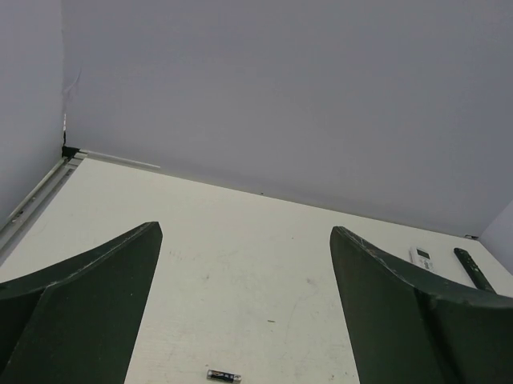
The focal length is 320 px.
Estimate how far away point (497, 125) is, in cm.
73.9
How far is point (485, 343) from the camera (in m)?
0.052
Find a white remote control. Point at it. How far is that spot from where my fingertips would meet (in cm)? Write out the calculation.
Where the fingertips would meet: pixel (244, 231), depth ~ 14.9 cm
White remote control: pixel (421, 259), depth ~ 75.8 cm
Ahead = object depth - fingertip depth = 75.8 - 14.9 = 60.9 cm
Right of the fingertips ~ 40.8 cm
Down from the fingertips ~ 13.8 cm
Total distance = sqrt(ahead**2 + right**2 + down**2) = sqrt(60.9**2 + 40.8**2 + 13.8**2) = 74.6 cm
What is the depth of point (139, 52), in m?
0.601
